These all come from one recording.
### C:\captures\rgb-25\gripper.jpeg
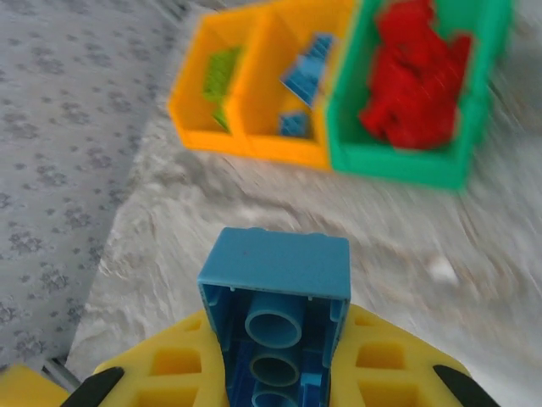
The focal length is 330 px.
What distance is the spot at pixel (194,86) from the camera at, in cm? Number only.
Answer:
46.1
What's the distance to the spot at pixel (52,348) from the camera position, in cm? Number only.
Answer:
59.1
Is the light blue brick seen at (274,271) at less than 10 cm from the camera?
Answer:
yes
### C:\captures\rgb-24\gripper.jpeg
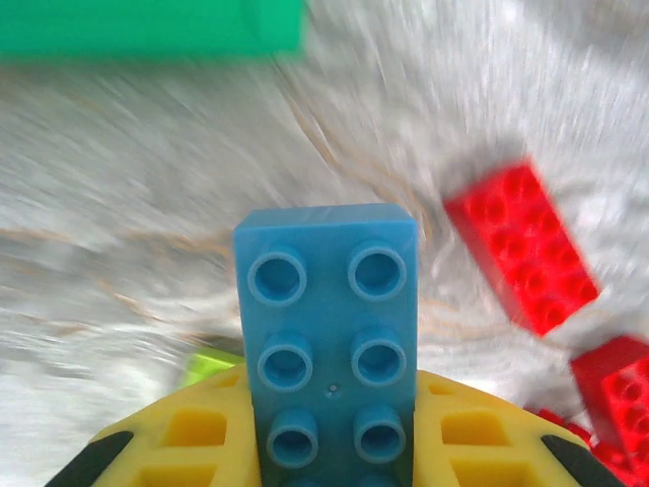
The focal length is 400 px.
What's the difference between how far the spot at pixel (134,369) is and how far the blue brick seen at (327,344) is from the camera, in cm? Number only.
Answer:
8.6
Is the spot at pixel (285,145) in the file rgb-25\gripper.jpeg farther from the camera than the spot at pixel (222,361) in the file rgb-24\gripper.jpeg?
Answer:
yes
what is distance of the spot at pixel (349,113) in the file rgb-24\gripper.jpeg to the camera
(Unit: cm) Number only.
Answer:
15.6
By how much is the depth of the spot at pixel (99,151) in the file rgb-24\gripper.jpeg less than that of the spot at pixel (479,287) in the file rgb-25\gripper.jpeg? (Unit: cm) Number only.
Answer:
11.9
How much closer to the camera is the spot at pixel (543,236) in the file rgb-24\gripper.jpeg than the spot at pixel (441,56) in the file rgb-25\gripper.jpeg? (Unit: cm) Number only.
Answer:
15.4
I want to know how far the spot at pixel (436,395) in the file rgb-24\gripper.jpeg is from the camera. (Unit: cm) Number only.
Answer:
7.6
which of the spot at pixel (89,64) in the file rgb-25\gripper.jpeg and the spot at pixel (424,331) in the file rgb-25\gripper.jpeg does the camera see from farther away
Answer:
spot at pixel (89,64) in the file rgb-25\gripper.jpeg
